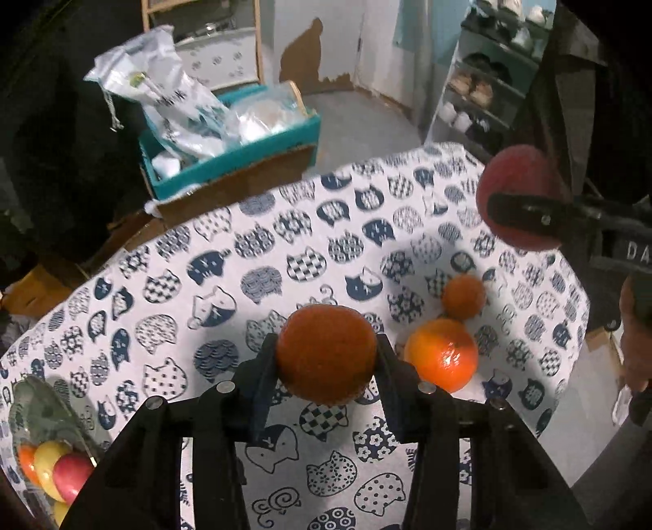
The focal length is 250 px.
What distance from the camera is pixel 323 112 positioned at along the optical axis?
120.5 centimetres

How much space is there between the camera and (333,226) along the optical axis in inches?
10.82

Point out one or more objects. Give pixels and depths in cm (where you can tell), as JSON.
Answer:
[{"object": "dull orange mandarin", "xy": [326, 363], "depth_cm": 9.0}, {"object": "shoe rack", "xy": [481, 93], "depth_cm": 66.8}, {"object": "glass bowl", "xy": [36, 403]}, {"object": "small mandarin", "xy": [464, 296], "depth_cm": 21.6}, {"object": "cat-print tablecloth", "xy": [203, 285], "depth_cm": 22.0}, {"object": "apple", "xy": [517, 171], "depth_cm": 9.6}]

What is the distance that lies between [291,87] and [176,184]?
266 mm

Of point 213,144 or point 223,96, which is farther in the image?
point 223,96

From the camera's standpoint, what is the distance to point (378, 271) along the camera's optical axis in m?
0.260

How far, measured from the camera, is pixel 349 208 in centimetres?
28.7

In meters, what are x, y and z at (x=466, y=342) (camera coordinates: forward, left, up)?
(0.171, -0.113, -0.053)

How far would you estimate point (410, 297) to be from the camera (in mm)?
250

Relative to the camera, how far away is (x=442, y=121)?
0.912 m

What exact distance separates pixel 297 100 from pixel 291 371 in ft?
1.526

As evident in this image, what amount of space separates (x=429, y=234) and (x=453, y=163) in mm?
177

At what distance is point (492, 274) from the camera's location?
0.888 feet

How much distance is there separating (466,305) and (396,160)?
0.226 metres

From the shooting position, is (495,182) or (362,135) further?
(362,135)

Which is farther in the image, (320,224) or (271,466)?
(320,224)

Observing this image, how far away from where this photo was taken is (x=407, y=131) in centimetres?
118.2

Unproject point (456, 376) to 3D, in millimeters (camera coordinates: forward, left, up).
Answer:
(162, -102, -78)
